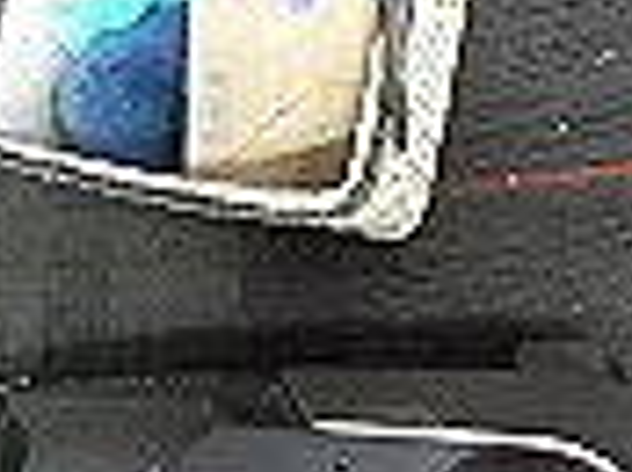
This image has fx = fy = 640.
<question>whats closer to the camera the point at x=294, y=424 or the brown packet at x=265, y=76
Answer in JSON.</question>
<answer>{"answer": "point at x=294, y=424"}</answer>
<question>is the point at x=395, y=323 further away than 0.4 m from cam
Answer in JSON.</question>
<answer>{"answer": true}</answer>
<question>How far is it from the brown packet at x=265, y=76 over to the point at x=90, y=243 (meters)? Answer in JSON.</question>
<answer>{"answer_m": 0.346}</answer>
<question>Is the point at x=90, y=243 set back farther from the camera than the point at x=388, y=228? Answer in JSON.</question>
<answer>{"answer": true}</answer>
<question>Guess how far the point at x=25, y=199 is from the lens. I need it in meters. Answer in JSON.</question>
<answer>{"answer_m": 0.742}</answer>
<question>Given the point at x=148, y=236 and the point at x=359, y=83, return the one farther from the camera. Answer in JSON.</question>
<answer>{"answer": "point at x=148, y=236"}</answer>
